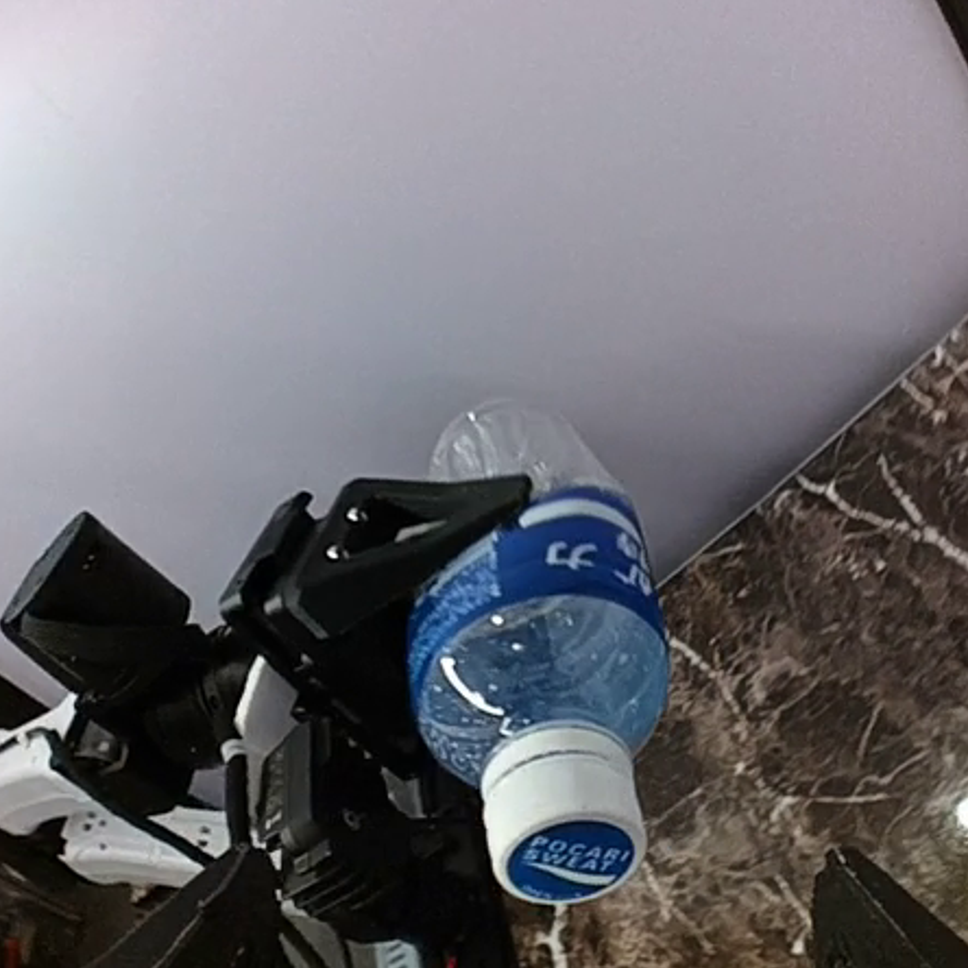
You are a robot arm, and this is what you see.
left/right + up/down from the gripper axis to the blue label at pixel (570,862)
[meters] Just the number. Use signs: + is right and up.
(+0.005, -0.027)
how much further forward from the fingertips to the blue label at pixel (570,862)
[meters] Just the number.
0.027
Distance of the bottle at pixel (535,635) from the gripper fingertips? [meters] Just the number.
0.073
